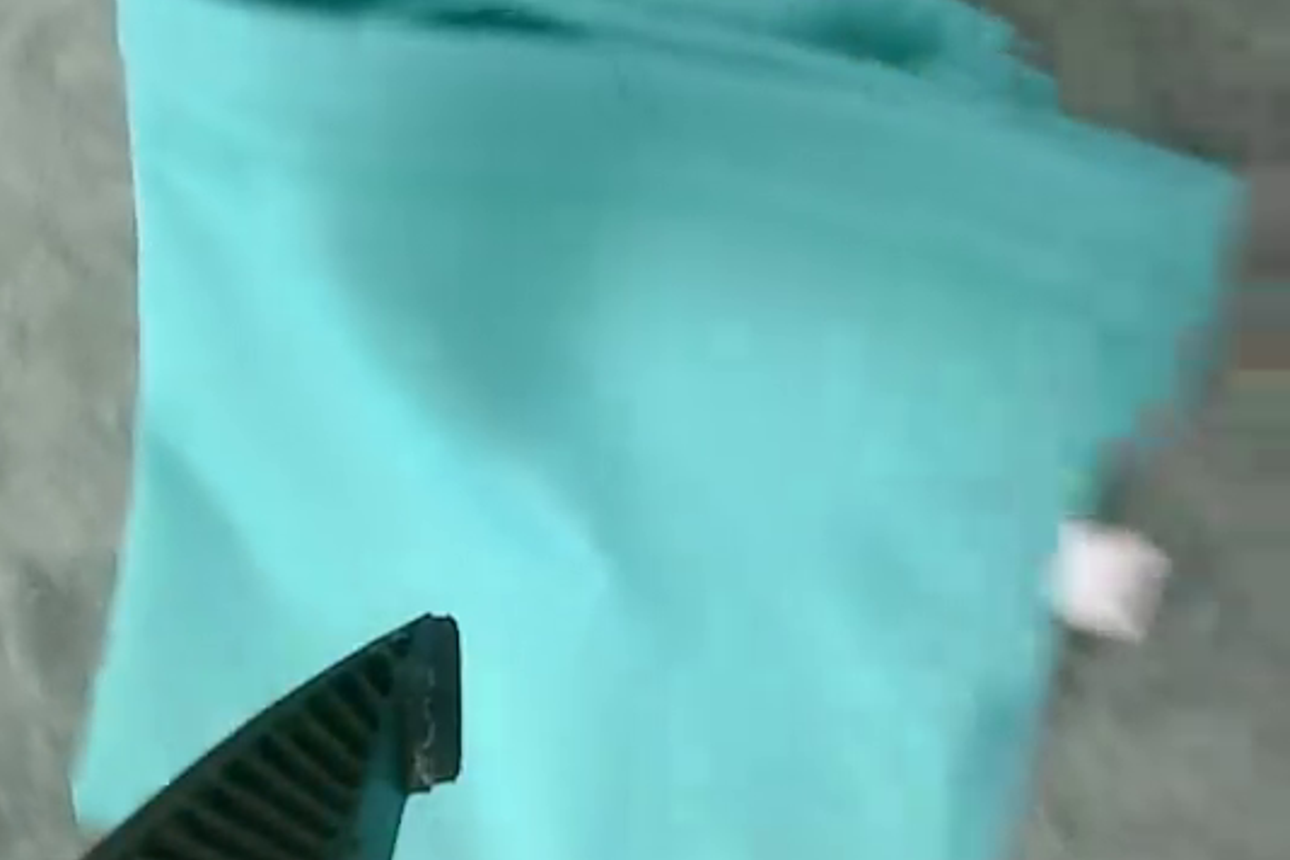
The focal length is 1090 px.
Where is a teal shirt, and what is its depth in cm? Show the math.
Location: (663, 431)
Opposite edges: (142, 361), (1160, 578)
Size in the image = sqrt((1160 - 142)^2 + (578 - 361)^2) = 1041 px
Actual size: about 17.1 cm
Distance = focal length * actual size / size in the image = 1090 * 17.1 / 1041 = 17.9 cm
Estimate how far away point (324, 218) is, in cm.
17.3
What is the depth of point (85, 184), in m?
0.184
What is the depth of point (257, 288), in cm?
18.0
